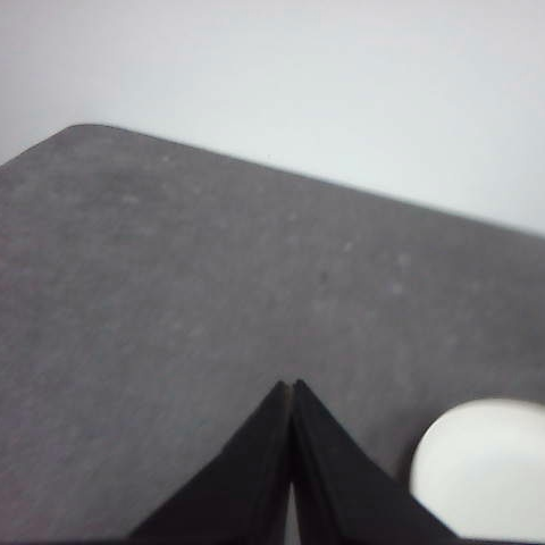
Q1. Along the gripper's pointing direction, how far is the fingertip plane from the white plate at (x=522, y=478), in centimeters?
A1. 16.2 centimeters

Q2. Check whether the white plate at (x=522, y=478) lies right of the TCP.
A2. Yes

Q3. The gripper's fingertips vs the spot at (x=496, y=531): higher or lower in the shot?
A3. Higher

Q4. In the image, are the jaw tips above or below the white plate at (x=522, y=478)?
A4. Above

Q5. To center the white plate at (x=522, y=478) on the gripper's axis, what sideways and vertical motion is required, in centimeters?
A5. Right 14.8 centimeters, down 17.1 centimeters

